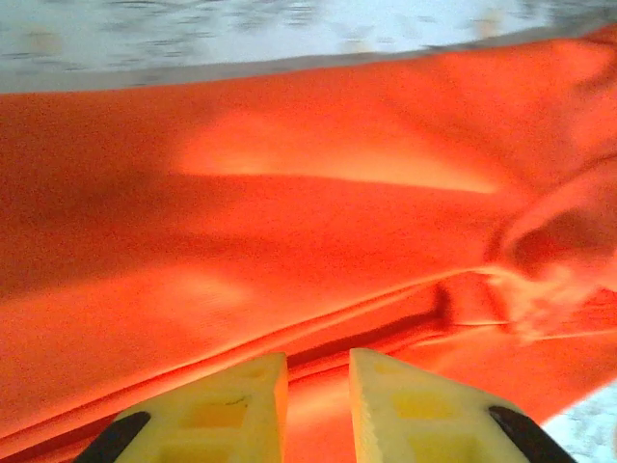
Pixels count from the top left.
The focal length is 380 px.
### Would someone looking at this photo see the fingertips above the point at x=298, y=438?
yes

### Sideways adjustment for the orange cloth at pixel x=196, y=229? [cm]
4.9 centimeters to the left

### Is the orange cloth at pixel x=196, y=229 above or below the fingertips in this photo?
above

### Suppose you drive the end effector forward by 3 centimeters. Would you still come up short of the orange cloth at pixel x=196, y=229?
yes

